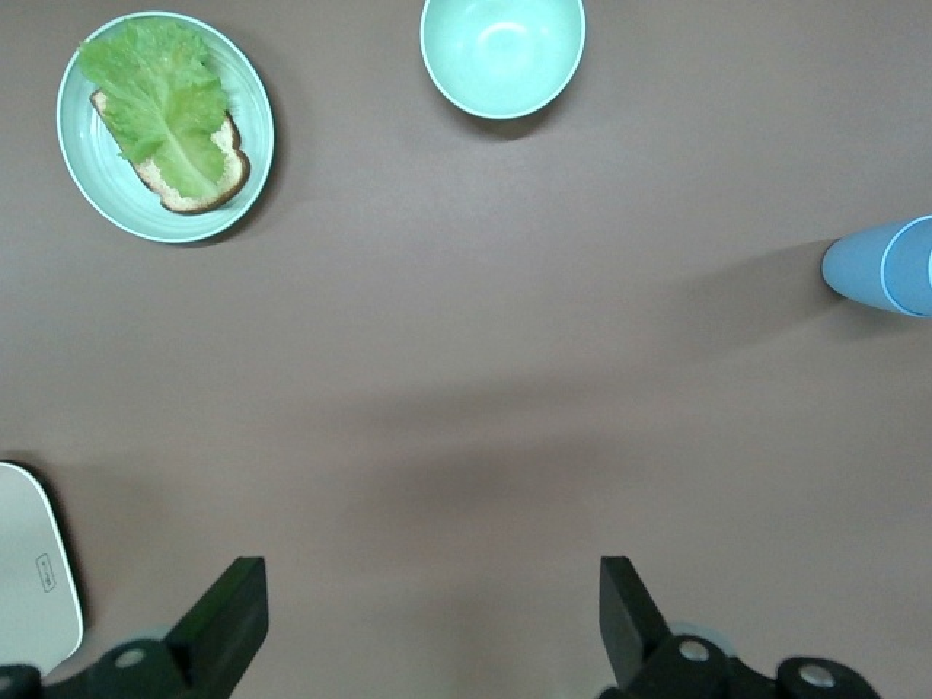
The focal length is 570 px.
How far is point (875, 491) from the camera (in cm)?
56.3
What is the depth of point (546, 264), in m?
0.539
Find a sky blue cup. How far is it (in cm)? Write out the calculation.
Pixel: (878, 265)
Edge pixels: (876, 226), (876, 306)
Size in the image = 306 - 226 = 80 px
True size ≈ 6.5 cm
Distance = focal length × true size / size in the image = 570 × 6.5 / 80 = 46.3 cm
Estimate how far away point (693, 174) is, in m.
0.520
